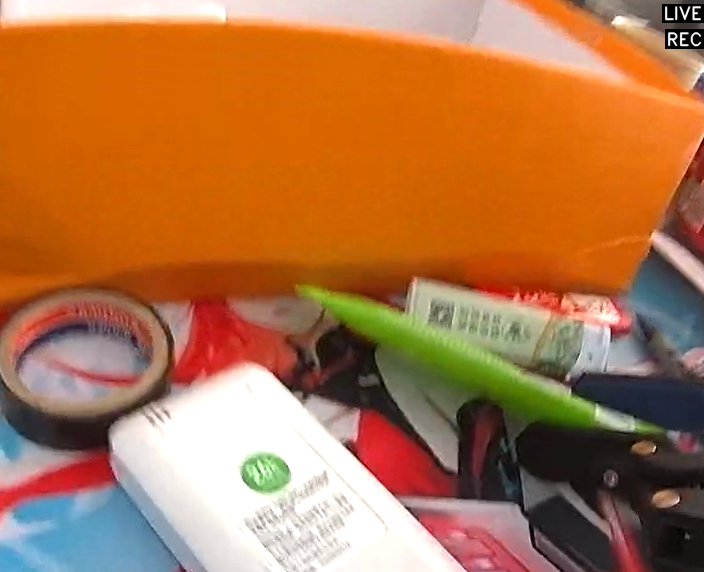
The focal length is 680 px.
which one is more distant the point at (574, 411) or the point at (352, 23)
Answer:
The point at (352, 23).
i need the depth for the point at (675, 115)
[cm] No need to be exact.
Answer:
25 centimeters.
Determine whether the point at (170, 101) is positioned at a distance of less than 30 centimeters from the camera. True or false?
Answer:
True.
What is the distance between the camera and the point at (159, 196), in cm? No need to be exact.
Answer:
20 centimeters.
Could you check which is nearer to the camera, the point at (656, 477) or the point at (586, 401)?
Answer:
The point at (656, 477).
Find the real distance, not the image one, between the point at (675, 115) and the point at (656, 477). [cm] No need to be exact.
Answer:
15 centimeters.
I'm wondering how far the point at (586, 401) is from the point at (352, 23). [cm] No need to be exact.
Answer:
27 centimeters.
